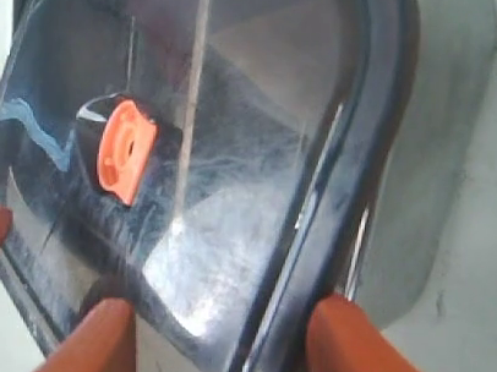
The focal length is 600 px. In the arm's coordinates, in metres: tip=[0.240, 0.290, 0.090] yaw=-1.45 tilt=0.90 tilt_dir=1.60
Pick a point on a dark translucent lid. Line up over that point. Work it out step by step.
Dark translucent lid: at (255, 40)
Spot straight below the gripper: (255, 332)
Offset right in the image: about -0.025 m
Offset up in the image: about 0.057 m
Image right, in the arm's axes = (cos(yaw), sin(yaw)) = (cos(-1.45), sin(-1.45)) = (0.121, -0.993)
Image up, in the arm's axes = (-sin(yaw), cos(yaw)) = (0.993, 0.121)
Move = offset right * image right + offset up * image up = -0.025 * (0.121, -0.993) + 0.057 * (0.993, 0.121) = (0.054, 0.032) m
Target = tip + move = (0.240, 0.290) + (0.054, 0.032) = (0.294, 0.322) m
Length of the move = sqrt(0.054^2 + 0.032^2) = 0.063 m
Lined up to begin with (within 0.02 m)? 0.063 >= 0.02, so no
